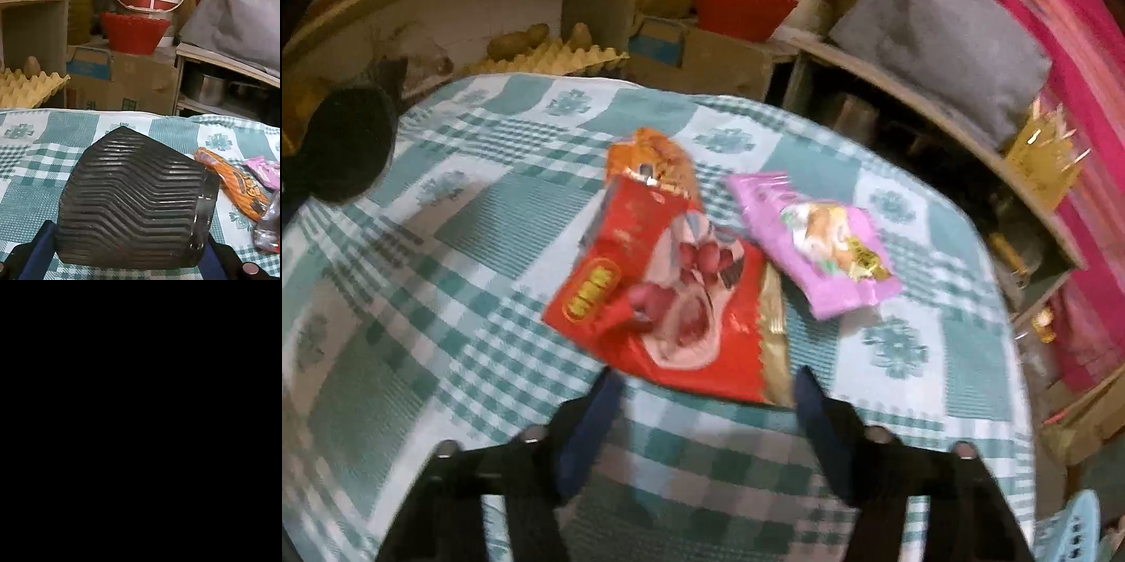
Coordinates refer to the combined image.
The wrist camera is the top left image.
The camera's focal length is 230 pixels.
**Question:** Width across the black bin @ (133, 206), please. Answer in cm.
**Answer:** 7 cm

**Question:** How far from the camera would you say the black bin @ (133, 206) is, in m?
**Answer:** 0.10 m

